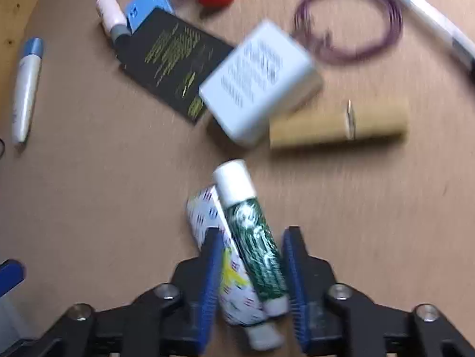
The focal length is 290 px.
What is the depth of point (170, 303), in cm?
7.3
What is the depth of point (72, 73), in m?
0.24
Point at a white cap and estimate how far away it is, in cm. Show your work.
Position in the image: (233, 183)
Edges: (225, 163), (239, 201)
Apparent size = √((239 - 225)² + (201 - 163)²) = 40 px
Physical size ≈ 1.8 cm
Distance from the camera = focal length × physical size / apparent size = 290 × 1.8 / 40 = 13.1 cm
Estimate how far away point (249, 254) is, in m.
0.12
